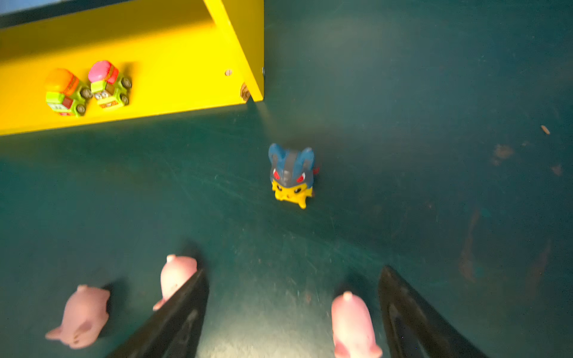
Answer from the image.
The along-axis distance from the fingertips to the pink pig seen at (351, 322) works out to 2.4 cm.
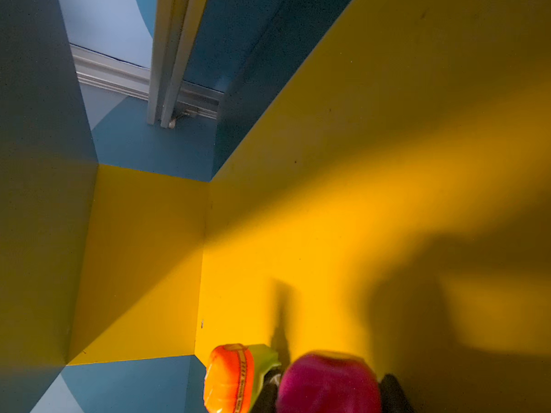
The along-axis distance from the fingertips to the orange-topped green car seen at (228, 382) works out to 3.6 cm.
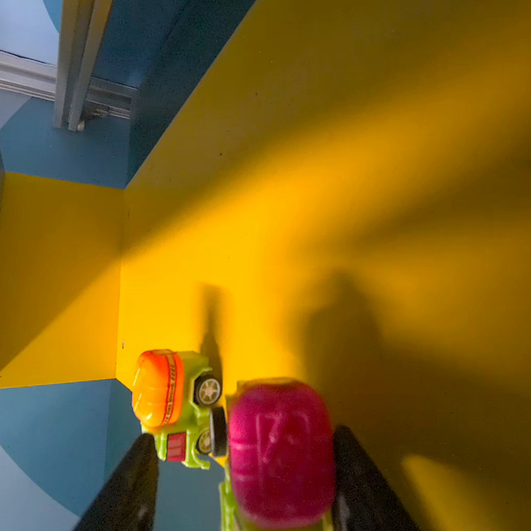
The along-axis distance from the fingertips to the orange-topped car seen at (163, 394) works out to 5.0 cm.
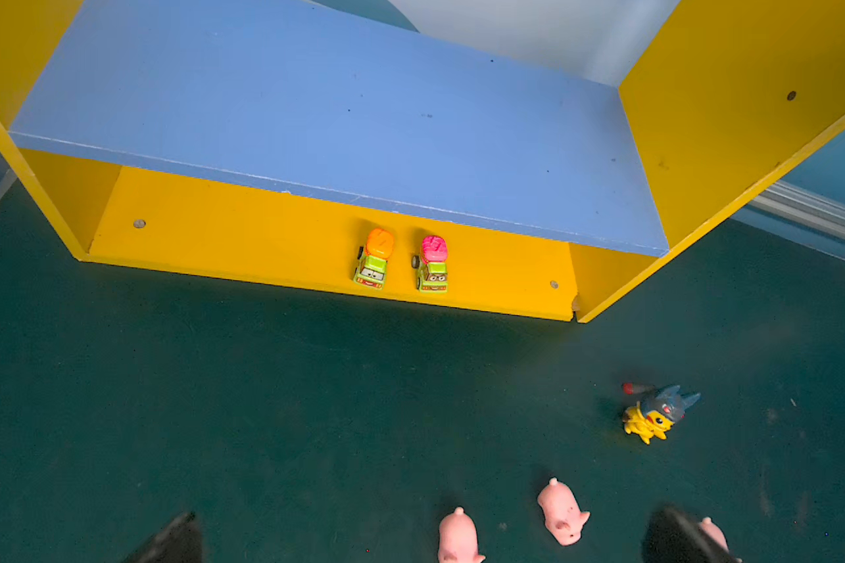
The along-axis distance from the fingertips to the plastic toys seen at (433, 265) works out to 32.0 cm.
